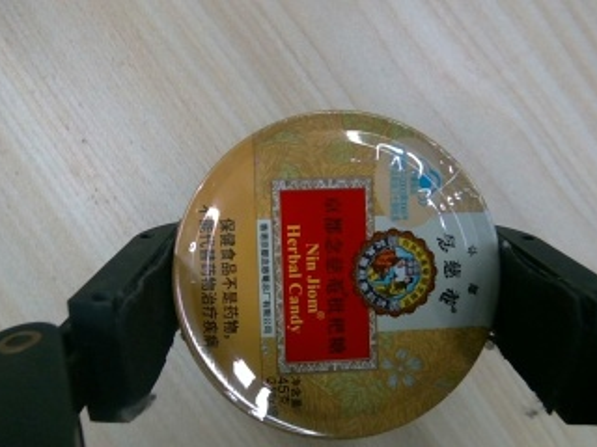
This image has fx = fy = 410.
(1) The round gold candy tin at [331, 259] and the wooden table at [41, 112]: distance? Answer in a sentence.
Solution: It comes to 10.5 centimeters.
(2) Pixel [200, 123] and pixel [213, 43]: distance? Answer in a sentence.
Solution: It comes to 2.5 centimeters.
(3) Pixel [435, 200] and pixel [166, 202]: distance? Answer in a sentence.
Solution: It comes to 8.2 centimeters.
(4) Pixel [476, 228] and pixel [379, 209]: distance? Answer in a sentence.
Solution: It comes to 1.9 centimeters.
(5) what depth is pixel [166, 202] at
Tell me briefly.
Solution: Depth: 12.4 centimeters.
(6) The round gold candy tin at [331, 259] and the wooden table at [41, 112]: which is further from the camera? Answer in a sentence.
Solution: The wooden table is the farther one.
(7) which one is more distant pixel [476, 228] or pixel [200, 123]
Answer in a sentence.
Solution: My answer is pixel [200, 123].
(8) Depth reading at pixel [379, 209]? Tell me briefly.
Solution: Approximately 7.3 centimeters.
